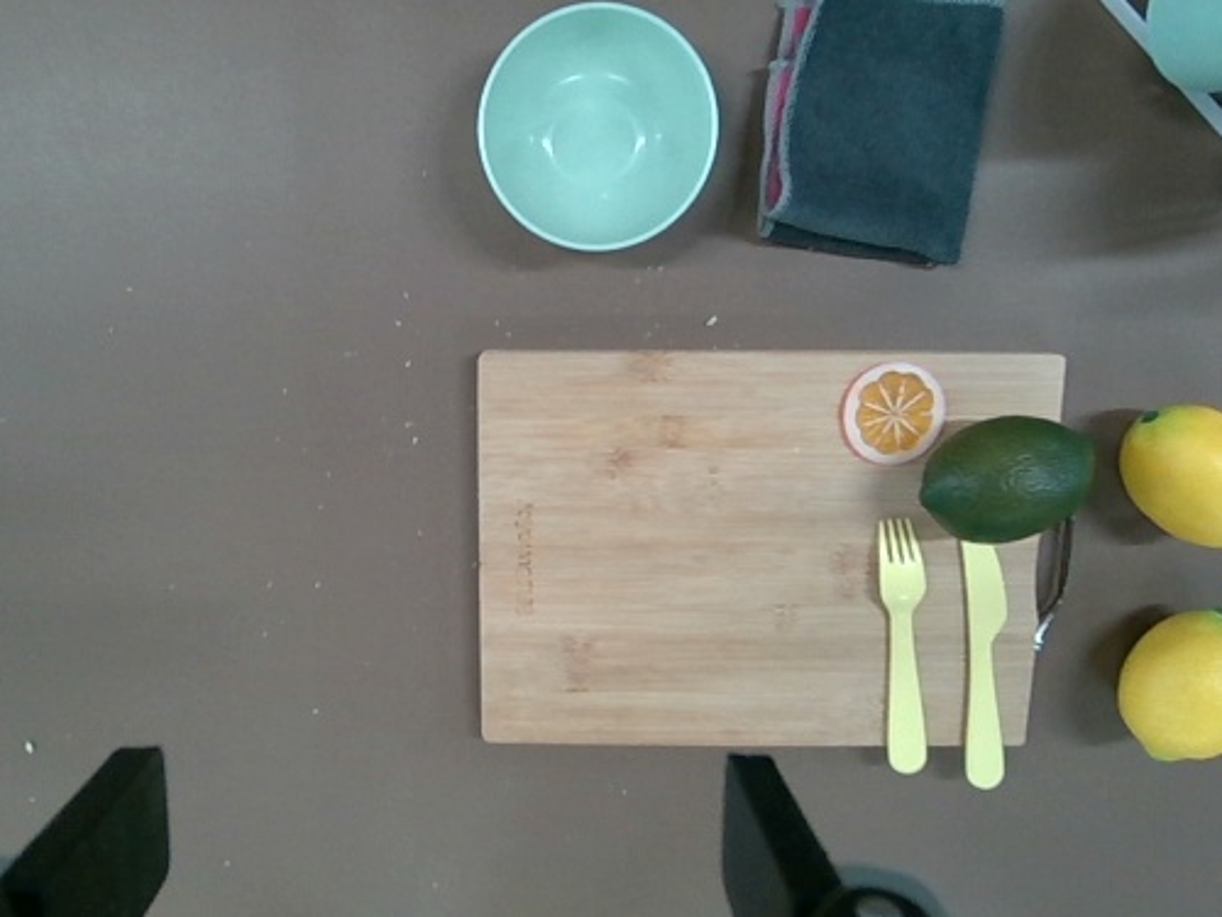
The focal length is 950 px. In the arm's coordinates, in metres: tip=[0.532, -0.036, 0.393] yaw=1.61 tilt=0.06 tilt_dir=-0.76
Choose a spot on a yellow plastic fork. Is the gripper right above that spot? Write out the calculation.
Yellow plastic fork: pixel (905, 580)
Where the gripper would land: (518, 433)
Offset right in the picture ≈ 0.220 m
Offset up in the picture ≈ -0.084 m
Picture right, in the arm's axes = (cos(yaw), sin(yaw)) = (cos(1.61), sin(1.61)) = (-0.039, 0.999)
Picture up, in the arm's axes = (-sin(yaw), cos(yaw)) = (-0.999, -0.039)
Move = offset right * picture right + offset up * picture up = 0.220 * (-0.039, 0.999) + (-0.084) * (-0.999, -0.039) = (0.075, 0.223) m
Target = tip + move = (0.532, -0.036) + (0.075, 0.223) = (0.607, 0.187) m
Distance to move = sqrt(0.075^2 + 0.223^2) = 0.235 m
Lined up (within 0.02 m)? 0.235 >= 0.02, so no
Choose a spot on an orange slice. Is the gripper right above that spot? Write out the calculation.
Orange slice: pixel (893, 404)
Where the gripper would land: (518, 433)
Offset right in the picture ≈ 0.209 m
Offset up in the picture ≈ 0.016 m
Picture right, in the arm's axes = (cos(yaw), sin(yaw)) = (cos(1.61), sin(1.61)) = (-0.039, 0.999)
Picture up, in the arm's axes = (-sin(yaw), cos(yaw)) = (-0.999, -0.039)
Move = offset right * picture right + offset up * picture up = 0.209 * (-0.039, 0.999) + 0.016 * (-0.999, -0.039) = (-0.024, 0.208) m
Target = tip + move = (0.532, -0.036) + (-0.024, 0.208) = (0.508, 0.172) m
Distance to move = sqrt((-0.024)^2 + 0.208^2) = 0.209 m
Lined up (within 0.02 m)? 0.209 >= 0.02, so no
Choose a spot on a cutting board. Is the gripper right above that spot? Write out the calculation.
Cutting board: pixel (683, 512)
Where the gripper would land: (518, 433)
Offset right in the picture ≈ 0.094 m
Offset up in the picture ≈ -0.047 m
Picture right, in the arm's axes = (cos(yaw), sin(yaw)) = (cos(1.61), sin(1.61)) = (-0.039, 0.999)
Picture up, in the arm's axes = (-sin(yaw), cos(yaw)) = (-0.999, -0.039)
Move = offset right * picture right + offset up * picture up = 0.094 * (-0.039, 0.999) + (-0.047) * (-0.999, -0.039) = (0.043, 0.096) m
Target = tip + move = (0.532, -0.036) + (0.043, 0.096) = (0.575, 0.060) m
Distance to move = sqrt(0.043^2 + 0.096^2) = 0.105 m
Lined up (within 0.02 m)? 0.105 >= 0.02, so no
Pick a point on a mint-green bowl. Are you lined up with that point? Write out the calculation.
Mint-green bowl: pixel (600, 103)
Where the gripper would land: (518, 433)
Offset right in the picture ≈ 0.045 m
Offset up in the picture ≈ 0.178 m
Picture right, in the arm's axes = (cos(yaw), sin(yaw)) = (cos(1.61), sin(1.61)) = (-0.039, 0.999)
Picture up, in the arm's axes = (-sin(yaw), cos(yaw)) = (-0.999, -0.039)
Move = offset right * picture right + offset up * picture up = 0.045 * (-0.039, 0.999) + 0.178 * (-0.999, -0.039) = (-0.180, 0.038) m
Target = tip + move = (0.532, -0.036) + (-0.180, 0.038) = (0.352, 0.002) m
Distance to move = sqrt((-0.180)^2 + 0.038^2) = 0.184 m
Lined up (within 0.02 m)? 0.184 >= 0.02, so no
